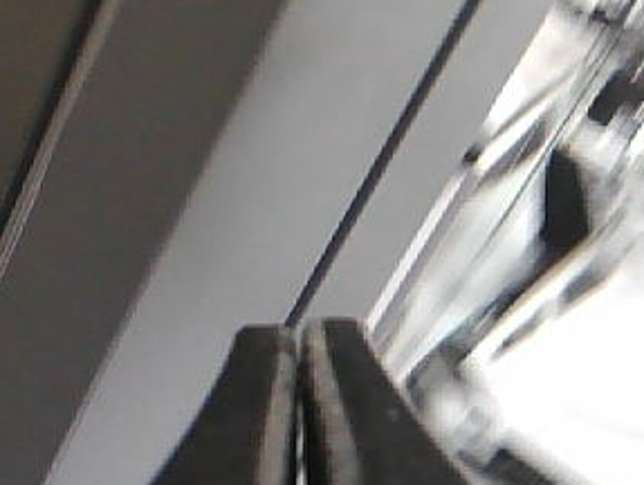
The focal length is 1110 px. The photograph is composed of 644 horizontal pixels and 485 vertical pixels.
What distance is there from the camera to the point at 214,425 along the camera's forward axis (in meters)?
0.09

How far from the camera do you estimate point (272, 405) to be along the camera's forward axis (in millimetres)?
96

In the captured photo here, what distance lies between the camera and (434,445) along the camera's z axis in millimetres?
91

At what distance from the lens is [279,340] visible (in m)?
0.11

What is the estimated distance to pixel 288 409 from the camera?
97 millimetres
